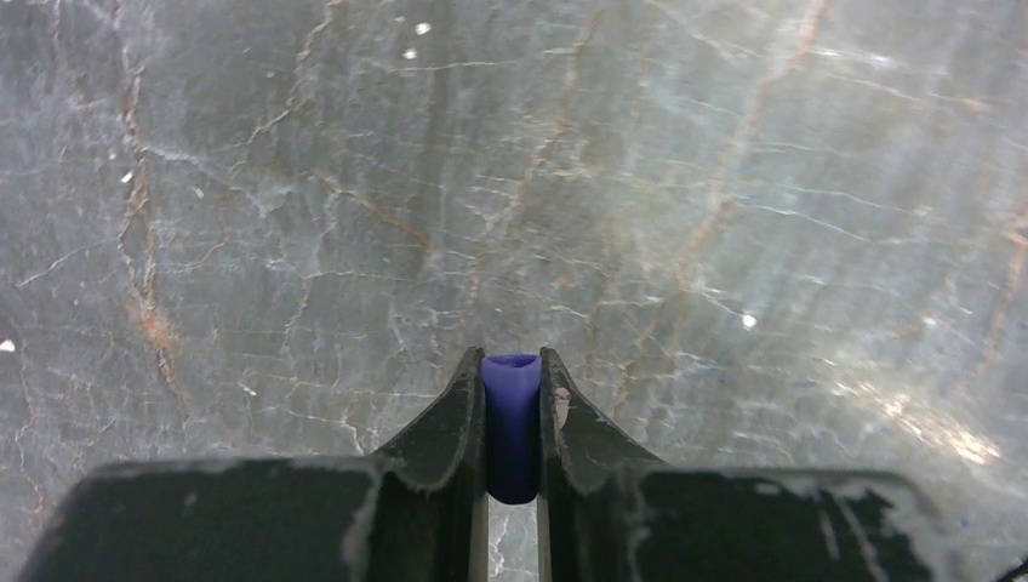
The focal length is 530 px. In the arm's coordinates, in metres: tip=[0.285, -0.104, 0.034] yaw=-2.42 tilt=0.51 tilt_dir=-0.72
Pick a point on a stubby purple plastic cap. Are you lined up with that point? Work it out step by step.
Stubby purple plastic cap: pixel (512, 372)
Where the gripper would land: (521, 320)
Error right in the image: about 0.002 m
Error up in the image: about 0.013 m (measured in the arm's xy plane; from this camera angle, the point appears below the landing spot)
Image right, in the arm's axes = (cos(yaw), sin(yaw)) = (cos(-2.42), sin(-2.42)) = (-0.751, -0.661)
Image up, in the arm's axes = (-sin(yaw), cos(yaw)) = (0.661, -0.751)
Move = error right * image right + error up * image up = 0.002 * (-0.751, -0.661) + 0.013 * (0.661, -0.751) = (0.007, -0.011) m
New position = tip + move = (0.285, -0.104) + (0.007, -0.011) = (0.292, -0.115) m
Distance to move = sqrt(0.007^2 + (-0.011)^2) = 0.013 m
Lined up (within 0.02 m)? 0.013 < 0.02, so yes
